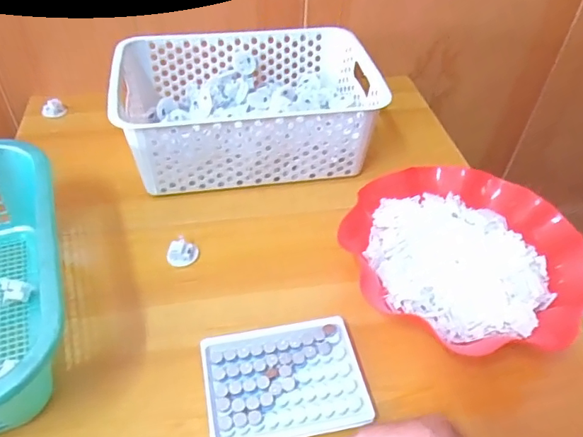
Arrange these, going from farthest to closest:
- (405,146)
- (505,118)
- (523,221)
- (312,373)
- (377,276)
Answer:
1. (505,118)
2. (405,146)
3. (523,221)
4. (377,276)
5. (312,373)

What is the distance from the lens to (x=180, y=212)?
58.4cm

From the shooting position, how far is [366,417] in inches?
15.64

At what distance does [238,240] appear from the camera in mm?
538

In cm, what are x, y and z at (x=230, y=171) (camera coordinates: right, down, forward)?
(-7.3, -5.6, 58.1)

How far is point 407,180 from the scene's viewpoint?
0.535 m

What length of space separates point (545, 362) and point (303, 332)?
225 millimetres

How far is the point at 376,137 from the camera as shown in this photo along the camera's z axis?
2.324ft

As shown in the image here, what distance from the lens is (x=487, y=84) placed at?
88.4cm

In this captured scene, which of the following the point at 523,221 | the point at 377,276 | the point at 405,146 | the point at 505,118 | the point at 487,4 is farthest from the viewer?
the point at 505,118

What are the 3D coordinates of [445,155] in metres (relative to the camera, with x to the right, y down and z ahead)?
(0.212, -0.087, 0.677)

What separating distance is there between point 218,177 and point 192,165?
3.4cm

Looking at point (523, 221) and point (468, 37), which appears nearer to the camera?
point (523, 221)

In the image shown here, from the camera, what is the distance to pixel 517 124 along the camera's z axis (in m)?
0.937

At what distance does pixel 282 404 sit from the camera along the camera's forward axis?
401 millimetres

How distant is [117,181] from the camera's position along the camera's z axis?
0.622 metres

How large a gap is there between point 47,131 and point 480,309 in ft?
2.015

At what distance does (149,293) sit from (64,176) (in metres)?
0.238

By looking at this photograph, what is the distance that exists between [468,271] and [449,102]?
50.7 cm

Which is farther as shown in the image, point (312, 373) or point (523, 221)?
point (523, 221)

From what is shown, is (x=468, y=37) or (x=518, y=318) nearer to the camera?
(x=518, y=318)

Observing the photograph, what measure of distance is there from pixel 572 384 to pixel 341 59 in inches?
19.22

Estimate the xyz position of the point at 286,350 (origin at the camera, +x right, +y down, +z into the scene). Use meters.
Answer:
(-0.004, 0.116, 0.431)
